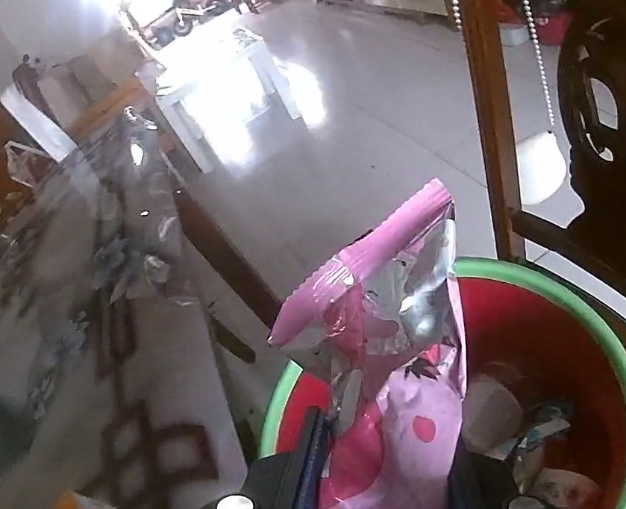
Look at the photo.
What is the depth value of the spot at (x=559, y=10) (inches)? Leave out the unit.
65

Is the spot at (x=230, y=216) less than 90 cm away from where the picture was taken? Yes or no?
No.

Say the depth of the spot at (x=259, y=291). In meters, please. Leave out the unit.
1.08

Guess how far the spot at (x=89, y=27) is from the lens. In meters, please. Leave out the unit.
3.18

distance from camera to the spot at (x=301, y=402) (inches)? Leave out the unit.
13

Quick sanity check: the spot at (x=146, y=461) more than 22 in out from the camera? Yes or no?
No.

